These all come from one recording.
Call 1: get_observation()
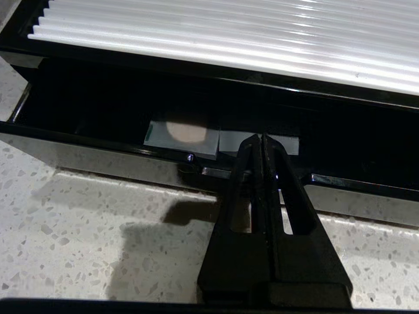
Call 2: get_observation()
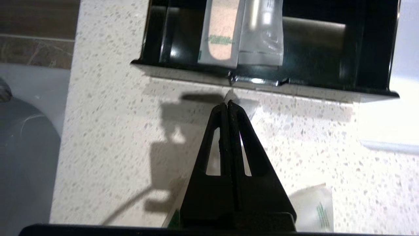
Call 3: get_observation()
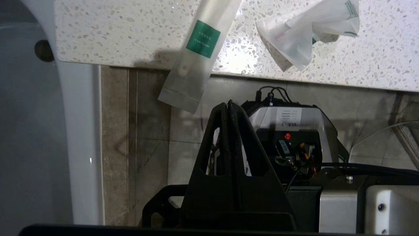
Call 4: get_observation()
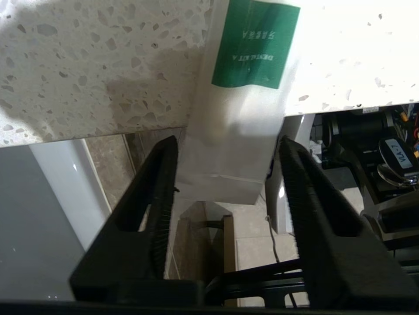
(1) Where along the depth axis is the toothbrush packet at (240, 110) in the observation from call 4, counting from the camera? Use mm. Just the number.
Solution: 110
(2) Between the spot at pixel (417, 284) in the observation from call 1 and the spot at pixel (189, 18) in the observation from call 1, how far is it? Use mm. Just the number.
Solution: 168
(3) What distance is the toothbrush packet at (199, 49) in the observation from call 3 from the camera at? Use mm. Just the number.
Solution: 209
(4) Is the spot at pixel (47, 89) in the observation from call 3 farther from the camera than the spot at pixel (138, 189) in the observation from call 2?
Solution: Yes
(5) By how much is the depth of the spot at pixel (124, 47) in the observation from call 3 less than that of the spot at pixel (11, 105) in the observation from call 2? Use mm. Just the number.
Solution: 311
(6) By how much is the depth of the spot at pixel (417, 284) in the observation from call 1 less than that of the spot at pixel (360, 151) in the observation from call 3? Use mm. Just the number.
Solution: 949
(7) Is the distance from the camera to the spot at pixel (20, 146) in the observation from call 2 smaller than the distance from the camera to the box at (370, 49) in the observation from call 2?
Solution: No
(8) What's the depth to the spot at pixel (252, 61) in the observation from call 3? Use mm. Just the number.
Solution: 220
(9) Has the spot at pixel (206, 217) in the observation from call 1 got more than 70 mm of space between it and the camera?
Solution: Yes
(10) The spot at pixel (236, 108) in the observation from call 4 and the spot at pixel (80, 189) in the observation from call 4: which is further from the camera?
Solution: spot at pixel (80, 189) in the observation from call 4
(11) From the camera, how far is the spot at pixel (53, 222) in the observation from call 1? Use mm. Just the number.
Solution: 158
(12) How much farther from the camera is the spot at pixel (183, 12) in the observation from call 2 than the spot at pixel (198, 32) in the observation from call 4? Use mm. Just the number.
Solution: 127
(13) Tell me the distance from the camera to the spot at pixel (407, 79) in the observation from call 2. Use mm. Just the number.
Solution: 212
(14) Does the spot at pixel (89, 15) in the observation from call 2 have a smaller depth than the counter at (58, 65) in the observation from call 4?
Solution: No
